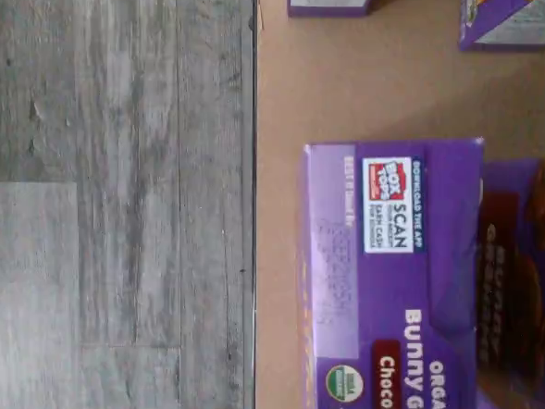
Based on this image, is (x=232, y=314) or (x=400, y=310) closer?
(x=400, y=310)

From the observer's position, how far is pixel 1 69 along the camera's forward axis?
417 mm

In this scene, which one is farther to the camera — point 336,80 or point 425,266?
point 336,80

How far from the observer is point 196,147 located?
1.368 ft

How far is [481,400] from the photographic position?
29.3 cm

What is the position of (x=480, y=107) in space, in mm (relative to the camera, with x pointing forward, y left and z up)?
(341, -127, 59)

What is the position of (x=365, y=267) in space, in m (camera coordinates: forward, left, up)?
(0.144, -0.024, -0.016)

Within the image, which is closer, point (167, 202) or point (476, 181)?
point (476, 181)

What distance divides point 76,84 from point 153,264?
0.472 feet

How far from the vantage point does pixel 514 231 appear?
25.8 cm

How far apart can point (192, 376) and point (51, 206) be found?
166 millimetres

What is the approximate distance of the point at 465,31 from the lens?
0.33 m

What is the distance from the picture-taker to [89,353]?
1.396 ft

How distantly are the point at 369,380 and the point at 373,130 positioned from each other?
223 millimetres

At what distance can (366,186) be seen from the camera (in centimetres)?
14.4

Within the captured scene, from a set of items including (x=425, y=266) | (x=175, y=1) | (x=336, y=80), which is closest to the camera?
(x=425, y=266)

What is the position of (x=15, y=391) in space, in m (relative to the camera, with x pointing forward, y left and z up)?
(0.428, 0.195, -0.142)

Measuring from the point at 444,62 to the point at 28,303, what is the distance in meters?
0.34

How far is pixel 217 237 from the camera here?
42.0 cm

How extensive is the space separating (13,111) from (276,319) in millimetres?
249

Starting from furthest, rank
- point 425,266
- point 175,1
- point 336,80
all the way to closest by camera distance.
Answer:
1. point 175,1
2. point 336,80
3. point 425,266

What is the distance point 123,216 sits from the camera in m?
0.42

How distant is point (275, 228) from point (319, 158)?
0.676ft
